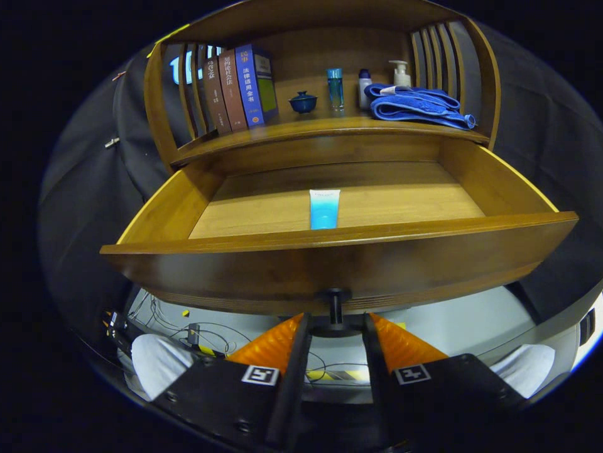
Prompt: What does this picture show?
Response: A gripper is in front of a wooden shelf unit with a pulled-out drawer holding a blue and white tube, while books, bottles, a small dark blue pot and a blue cloth sit on the shelf above.

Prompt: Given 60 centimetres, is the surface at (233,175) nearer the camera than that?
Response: yes

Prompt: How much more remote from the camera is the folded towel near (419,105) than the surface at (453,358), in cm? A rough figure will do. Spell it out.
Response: seventeen centimetres

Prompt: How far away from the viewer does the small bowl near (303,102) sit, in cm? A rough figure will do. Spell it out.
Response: forty centimetres

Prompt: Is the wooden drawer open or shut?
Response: The drawer is open.

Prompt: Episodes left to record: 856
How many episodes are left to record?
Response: 856 episodes

